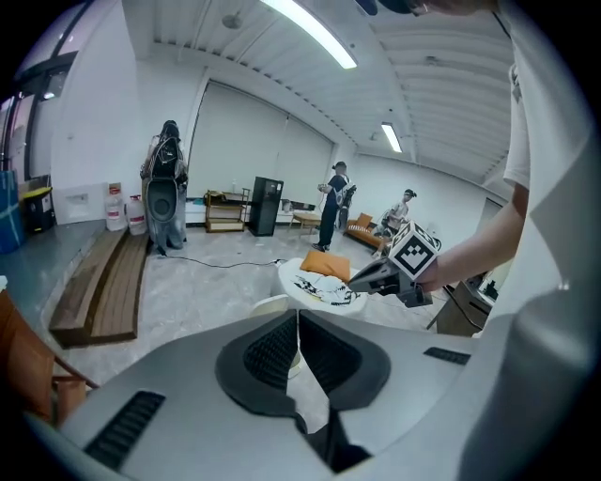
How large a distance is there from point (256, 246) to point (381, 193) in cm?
385.7

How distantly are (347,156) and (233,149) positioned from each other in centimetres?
345.8

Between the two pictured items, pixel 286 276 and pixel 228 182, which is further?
pixel 228 182

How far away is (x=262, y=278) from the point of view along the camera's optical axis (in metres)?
1.555

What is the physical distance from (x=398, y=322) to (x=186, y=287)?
2318 mm

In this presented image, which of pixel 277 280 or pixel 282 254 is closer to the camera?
pixel 277 280

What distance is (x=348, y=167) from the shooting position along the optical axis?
4.223m

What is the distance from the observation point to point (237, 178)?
2464 mm

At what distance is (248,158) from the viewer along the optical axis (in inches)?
95.85

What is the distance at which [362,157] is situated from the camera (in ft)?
13.251

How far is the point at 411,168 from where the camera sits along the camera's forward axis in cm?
312.2

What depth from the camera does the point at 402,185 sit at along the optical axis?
3.368 m

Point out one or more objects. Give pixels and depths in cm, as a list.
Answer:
- bin (269, 303): 51.8 cm

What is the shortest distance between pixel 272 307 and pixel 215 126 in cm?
285.1

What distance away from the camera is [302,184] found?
359.4 centimetres

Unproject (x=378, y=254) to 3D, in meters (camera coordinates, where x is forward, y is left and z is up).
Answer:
(3.042, -1.887, -0.284)

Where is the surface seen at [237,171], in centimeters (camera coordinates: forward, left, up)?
(240.9, 114.5, 133.5)

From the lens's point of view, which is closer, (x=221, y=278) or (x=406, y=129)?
(x=221, y=278)
